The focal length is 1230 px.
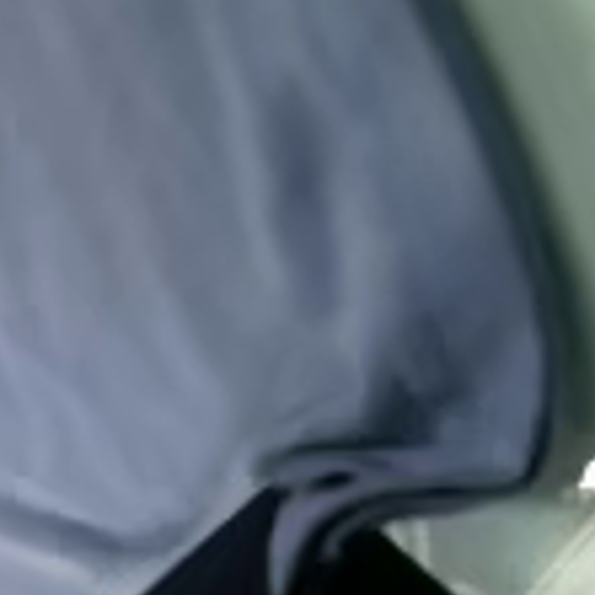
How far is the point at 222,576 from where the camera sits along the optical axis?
0.157 meters

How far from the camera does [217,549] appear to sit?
0.167m

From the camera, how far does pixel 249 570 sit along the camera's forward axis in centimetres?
15.9

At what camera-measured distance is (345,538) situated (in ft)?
0.569

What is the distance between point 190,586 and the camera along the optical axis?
15.3cm
